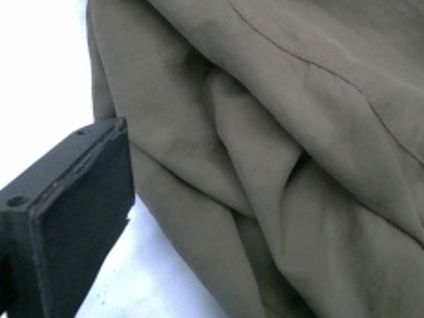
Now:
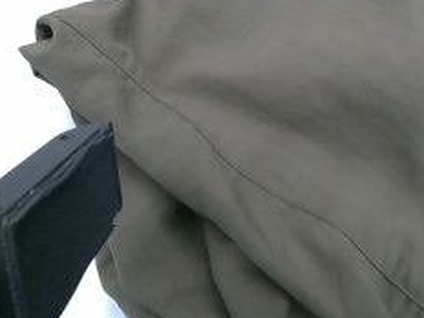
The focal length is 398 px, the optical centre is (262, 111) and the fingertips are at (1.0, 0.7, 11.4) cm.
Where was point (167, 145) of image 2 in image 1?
out of view
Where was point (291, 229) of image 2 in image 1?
[304, 83]
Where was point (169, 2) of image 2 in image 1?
out of view
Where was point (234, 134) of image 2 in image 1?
out of view
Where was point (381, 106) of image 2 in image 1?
out of view
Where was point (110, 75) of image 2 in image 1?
out of view
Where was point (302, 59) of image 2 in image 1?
out of view
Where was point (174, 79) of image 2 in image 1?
out of view
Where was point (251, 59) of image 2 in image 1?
out of view
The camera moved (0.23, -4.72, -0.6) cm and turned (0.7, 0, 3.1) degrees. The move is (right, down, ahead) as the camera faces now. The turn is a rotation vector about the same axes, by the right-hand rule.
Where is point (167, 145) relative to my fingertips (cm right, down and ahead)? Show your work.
In image 1: out of view, so can't triangulate
Depth ≈ 13.1 cm
Right of the camera = (x - centre x) · depth / focal length = (167 - 262) · 13.1 / 398 = -3.1 cm
Down from the camera = (y - centre y) · depth / focal length = (145 - 111) · 13.1 / 398 = 1.1 cm
From the fingertips = (right, down, depth) - fingertips = (-3.1, 1.1, 13.1) - (1.0, 0.7, 11.4) = (-4.1, 0.4, 1.7) cm
Between the fingers? no
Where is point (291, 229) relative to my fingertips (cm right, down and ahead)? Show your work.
In image 1: (304, 83)
Lens distortion: small
With the camera's turn undone = (304, 83) rotated by (-0.7, 0, -3.1) degrees = (303, 86)
Disparity in y = 86 - 229 = -143 px
Pixels from centre = 86 - 111 = -25 px
Depth = (focal length · move down - pixels from centre · move ahead) / disparity = (398 · (-4.72) - (-25) · (-0.6)) / (-143) = (-1878.56 - 15) / (-143) = -1893.56 / (-143) = 13.2 cm
Right of the camera = (x - centre x) · depth / focal length = (291 - 262) · 13.2 / 398 = 1.0 cm
Down from the camera = (y - centre y) · depth / focal length = (229 - 111) · 13.2 / 398 = 3.9 cm
From the fingertips = (right, down, depth) - fingertips = (1.0, 3.9, 13.2) - (1.0, 0.7, 11.4) = (0.0, 3.2, 1.8) cm
Between the fingers? no
